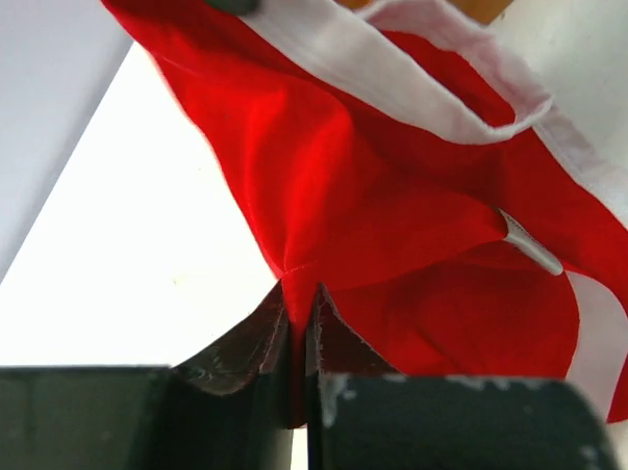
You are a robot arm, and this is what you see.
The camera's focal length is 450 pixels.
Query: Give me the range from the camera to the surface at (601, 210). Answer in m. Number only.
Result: 0.224
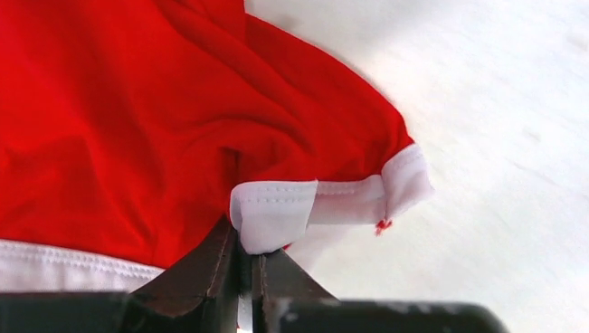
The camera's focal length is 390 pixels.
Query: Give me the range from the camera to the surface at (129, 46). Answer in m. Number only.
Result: 0.123
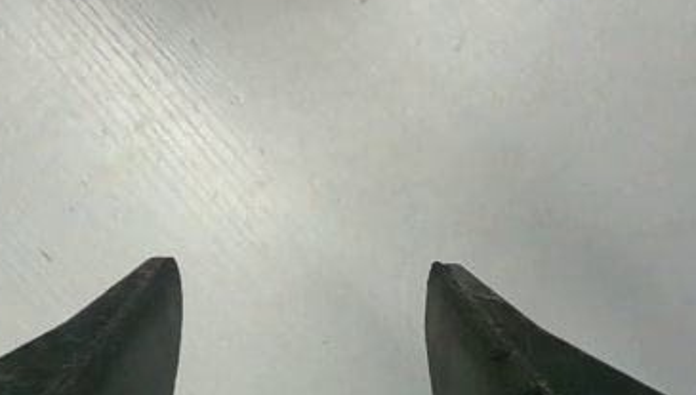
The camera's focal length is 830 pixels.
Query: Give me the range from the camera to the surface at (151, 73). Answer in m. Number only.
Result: 0.322
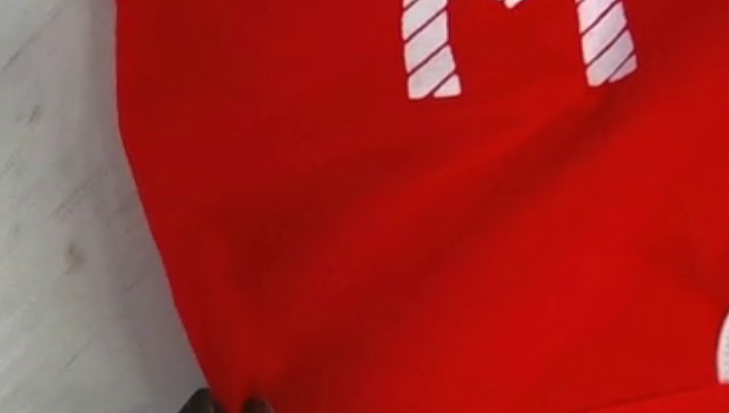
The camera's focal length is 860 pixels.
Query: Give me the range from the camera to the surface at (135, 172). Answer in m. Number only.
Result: 0.126
